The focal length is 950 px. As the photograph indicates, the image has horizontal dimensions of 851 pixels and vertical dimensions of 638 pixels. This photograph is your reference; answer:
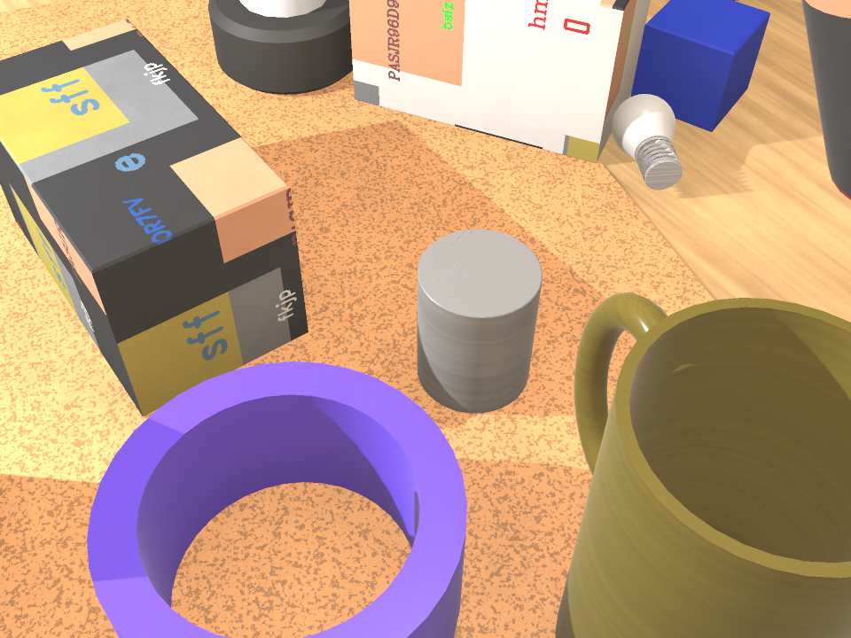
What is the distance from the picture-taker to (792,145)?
44.6cm

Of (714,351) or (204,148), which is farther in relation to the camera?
(204,148)

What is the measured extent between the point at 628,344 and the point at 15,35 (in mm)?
360

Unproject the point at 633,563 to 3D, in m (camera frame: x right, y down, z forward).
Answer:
(0.044, 0.052, 0.204)

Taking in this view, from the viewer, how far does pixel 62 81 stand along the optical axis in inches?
13.65

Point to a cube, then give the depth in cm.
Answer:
[699, 57], 43.0 cm

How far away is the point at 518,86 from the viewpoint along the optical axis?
0.42 meters

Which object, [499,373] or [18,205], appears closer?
[499,373]

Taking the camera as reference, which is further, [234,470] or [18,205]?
[18,205]

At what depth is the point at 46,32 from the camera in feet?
1.65

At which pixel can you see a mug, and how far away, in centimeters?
[729, 457], 26.1 centimeters

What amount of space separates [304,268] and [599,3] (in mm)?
158

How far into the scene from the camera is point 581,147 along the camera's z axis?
16.91 inches

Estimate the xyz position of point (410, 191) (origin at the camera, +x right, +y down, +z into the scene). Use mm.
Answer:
(-6, -56, 419)

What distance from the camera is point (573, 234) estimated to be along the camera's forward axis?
402mm

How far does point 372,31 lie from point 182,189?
0.16 meters

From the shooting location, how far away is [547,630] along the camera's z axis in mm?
285

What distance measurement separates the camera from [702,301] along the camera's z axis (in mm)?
376

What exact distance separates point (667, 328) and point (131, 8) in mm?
411
